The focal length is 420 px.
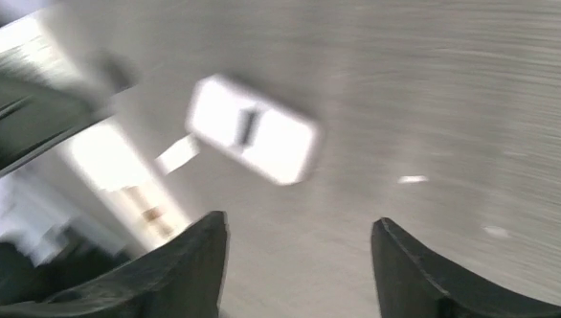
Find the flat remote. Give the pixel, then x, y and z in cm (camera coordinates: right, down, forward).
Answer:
(250,131), at (-2.5, -2.3, 35.2)

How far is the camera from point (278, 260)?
358 millimetres

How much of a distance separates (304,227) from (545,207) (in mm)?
176

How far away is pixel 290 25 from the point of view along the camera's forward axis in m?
0.345

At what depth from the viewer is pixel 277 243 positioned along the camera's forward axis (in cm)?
35.9

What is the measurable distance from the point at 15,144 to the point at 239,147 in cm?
17.7

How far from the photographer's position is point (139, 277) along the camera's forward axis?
8.8 cm

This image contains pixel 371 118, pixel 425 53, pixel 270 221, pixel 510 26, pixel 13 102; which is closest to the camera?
pixel 13 102

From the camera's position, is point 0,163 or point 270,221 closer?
point 0,163

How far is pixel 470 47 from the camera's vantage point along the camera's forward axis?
0.849 feet

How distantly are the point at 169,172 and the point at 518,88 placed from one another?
0.335 meters

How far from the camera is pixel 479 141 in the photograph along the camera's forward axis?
257mm

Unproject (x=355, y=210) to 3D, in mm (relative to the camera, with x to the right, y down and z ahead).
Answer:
(58, 39, 311)

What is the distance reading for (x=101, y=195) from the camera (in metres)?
0.529

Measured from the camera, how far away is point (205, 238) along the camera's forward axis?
0.383 feet

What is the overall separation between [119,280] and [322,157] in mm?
253

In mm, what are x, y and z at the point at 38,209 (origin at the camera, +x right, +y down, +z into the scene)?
(-359, 76, 634)

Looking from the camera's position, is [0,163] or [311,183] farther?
[311,183]
